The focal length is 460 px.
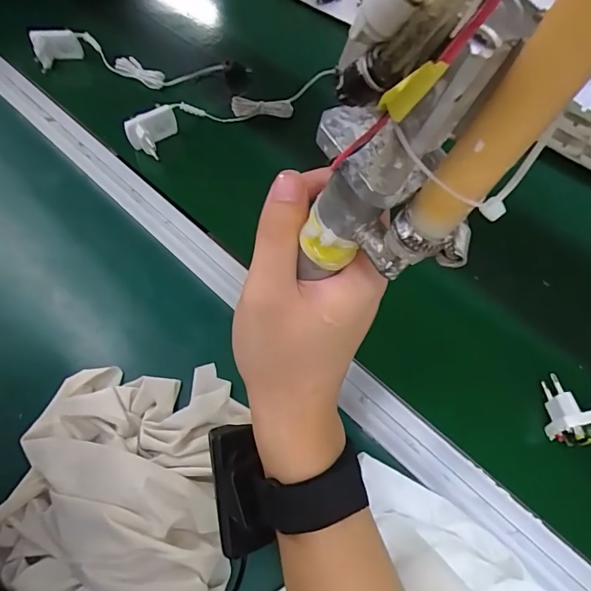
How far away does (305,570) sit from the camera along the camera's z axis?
22.1cm

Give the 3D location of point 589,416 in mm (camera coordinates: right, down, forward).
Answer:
(233, 96, 361)

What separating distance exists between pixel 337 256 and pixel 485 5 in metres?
0.118

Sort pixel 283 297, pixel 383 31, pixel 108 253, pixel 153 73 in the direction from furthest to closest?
pixel 153 73 → pixel 108 253 → pixel 283 297 → pixel 383 31

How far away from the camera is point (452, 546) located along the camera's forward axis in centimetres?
31.8

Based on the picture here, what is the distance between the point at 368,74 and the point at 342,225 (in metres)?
0.078

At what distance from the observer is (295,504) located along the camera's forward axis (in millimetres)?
232

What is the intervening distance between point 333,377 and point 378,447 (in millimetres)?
199

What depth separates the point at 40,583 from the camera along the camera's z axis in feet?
1.042

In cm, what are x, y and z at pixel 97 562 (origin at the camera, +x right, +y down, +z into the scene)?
(-13.3, 18.0, 30.7)

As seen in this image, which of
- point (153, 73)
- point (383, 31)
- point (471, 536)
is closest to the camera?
point (383, 31)

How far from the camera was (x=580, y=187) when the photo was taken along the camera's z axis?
0.523 meters

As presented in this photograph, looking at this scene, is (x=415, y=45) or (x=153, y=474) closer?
(x=415, y=45)

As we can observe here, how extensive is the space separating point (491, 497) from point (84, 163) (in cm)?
56.0

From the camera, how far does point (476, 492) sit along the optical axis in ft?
1.217

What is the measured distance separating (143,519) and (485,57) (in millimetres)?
340

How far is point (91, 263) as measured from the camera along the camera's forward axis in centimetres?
54.0

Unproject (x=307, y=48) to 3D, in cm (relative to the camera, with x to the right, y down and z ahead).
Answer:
(2.1, -45.0, 83.1)

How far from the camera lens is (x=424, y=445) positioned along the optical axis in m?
0.389

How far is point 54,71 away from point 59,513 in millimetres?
615

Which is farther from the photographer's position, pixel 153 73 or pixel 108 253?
pixel 153 73

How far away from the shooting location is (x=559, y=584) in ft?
1.119

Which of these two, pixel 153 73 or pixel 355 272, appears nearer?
pixel 355 272
